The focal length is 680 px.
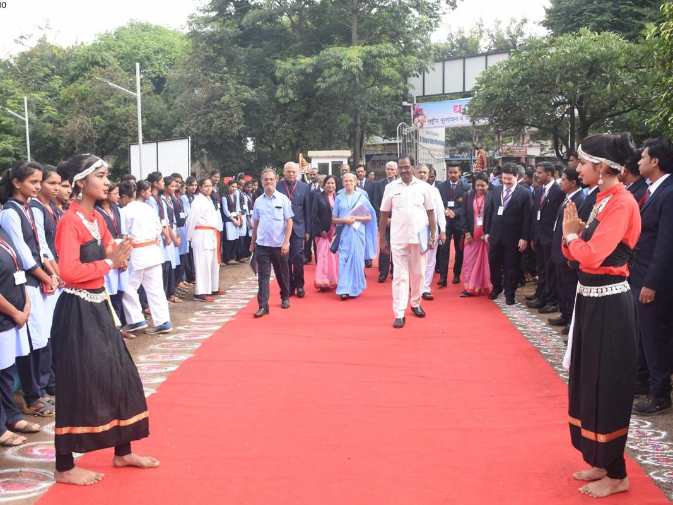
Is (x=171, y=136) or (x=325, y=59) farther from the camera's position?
(x=171, y=136)

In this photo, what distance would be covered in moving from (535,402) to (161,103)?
3000cm

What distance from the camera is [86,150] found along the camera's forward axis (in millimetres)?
33242

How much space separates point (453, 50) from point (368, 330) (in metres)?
52.3

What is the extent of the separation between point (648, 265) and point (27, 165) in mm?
4528

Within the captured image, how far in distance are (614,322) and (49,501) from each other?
3.05 metres

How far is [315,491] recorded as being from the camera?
11.7ft

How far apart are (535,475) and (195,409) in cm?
241

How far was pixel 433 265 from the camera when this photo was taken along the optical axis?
992cm

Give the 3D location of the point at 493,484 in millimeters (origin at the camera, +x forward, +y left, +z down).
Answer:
(3647, -843, 1243)

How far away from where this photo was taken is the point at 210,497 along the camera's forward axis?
138 inches

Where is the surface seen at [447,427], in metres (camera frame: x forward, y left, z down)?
(4.55, -0.74, 1.17)

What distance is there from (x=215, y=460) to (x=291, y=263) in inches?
243

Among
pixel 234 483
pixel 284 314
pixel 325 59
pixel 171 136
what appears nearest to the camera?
pixel 234 483

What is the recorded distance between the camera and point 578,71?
12.4m

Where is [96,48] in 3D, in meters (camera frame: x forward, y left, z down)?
(43.95, 15.47, -13.14)

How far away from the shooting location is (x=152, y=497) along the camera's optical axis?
351cm

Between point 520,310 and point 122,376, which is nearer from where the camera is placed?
point 122,376

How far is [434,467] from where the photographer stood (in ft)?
12.7

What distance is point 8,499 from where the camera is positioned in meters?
3.54

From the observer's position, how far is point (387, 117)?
95.7ft

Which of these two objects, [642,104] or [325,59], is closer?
[642,104]

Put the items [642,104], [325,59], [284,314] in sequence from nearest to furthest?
[284,314] < [642,104] < [325,59]
